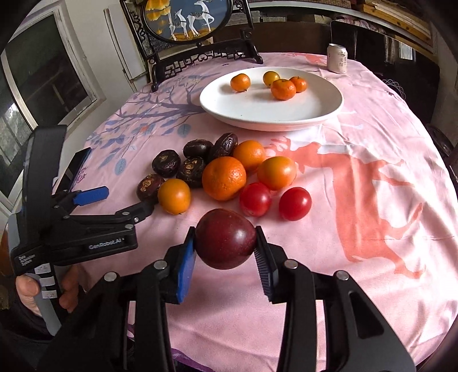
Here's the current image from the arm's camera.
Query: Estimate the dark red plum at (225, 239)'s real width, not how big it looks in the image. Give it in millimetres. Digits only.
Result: 38
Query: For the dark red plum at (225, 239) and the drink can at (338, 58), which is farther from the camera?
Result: drink can
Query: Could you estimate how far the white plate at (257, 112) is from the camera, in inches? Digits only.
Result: 10.6
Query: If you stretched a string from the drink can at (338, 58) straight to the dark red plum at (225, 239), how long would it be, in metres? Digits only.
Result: 0.559
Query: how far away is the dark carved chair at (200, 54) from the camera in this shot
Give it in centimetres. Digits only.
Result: 49.2
